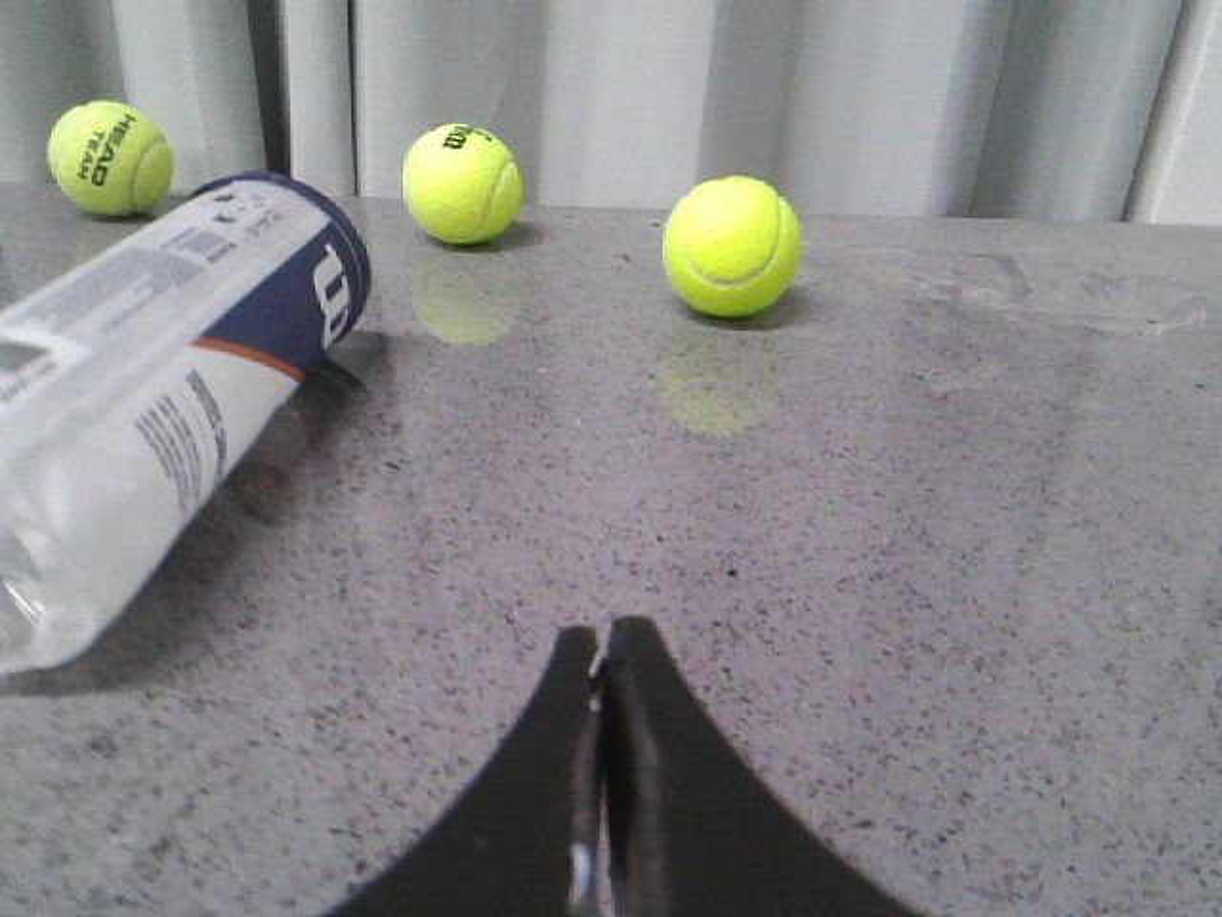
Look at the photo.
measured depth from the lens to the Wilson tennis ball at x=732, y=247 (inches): 17
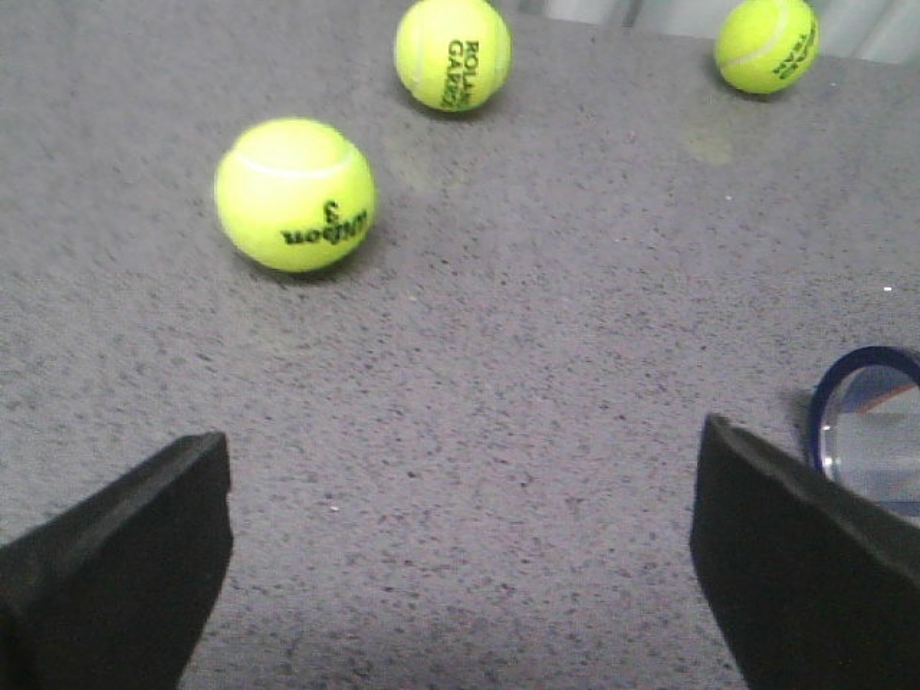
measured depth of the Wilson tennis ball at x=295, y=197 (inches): 11
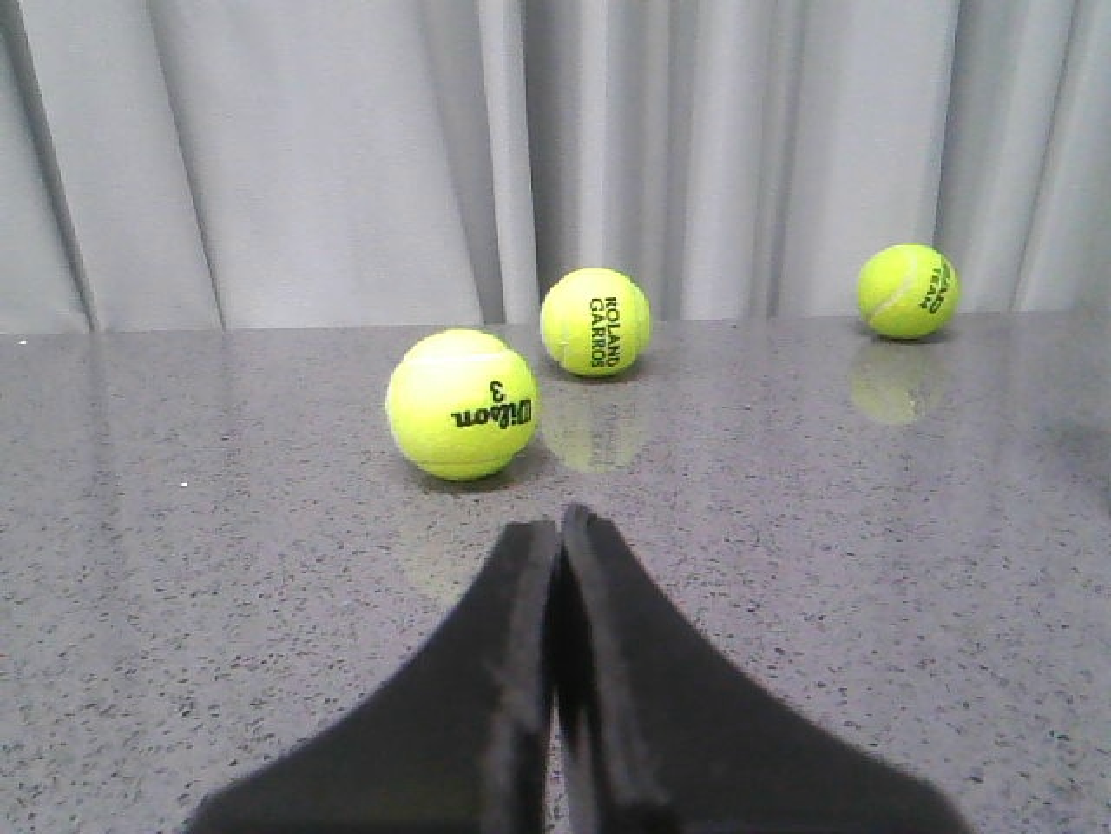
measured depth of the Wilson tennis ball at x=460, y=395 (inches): 14
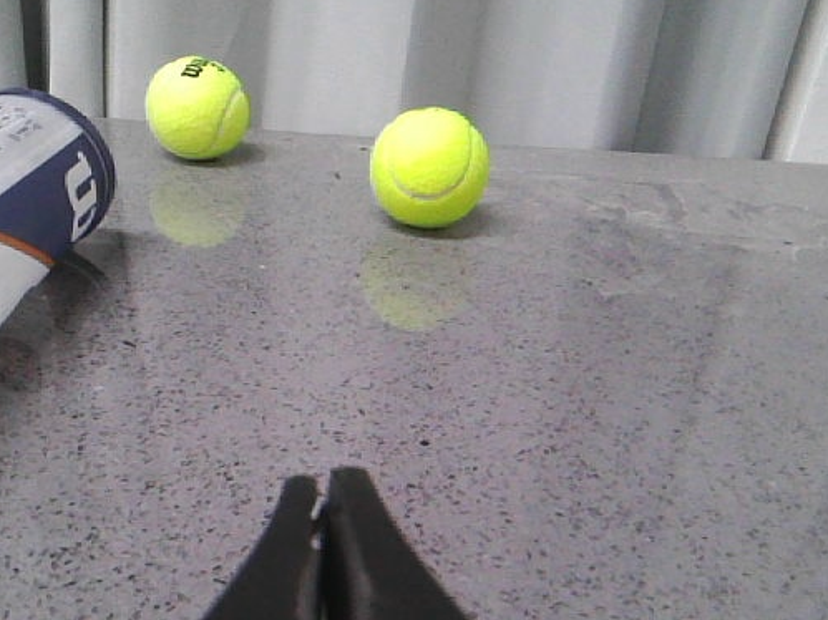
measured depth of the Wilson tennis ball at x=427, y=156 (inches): 17
